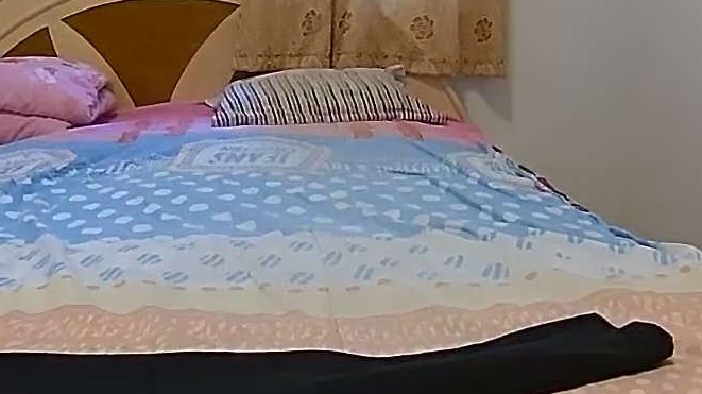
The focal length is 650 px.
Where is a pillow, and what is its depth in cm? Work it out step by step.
Position in the image: (301, 93)
Edge pixels: (217, 98), (414, 96)
Span in pixels = sqrt((414 - 217)^2 + (98 - 96)^2) = 197 px
Physical span: about 54.4 cm
Depth = focal length * physical span / span in pixels = 650 * 54.4 / 197 = 179.5 cm
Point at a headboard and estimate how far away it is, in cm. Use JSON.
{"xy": [148, 13], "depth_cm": 184.2}
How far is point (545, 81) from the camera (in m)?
2.077
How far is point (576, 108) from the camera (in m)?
2.117
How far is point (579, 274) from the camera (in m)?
0.666
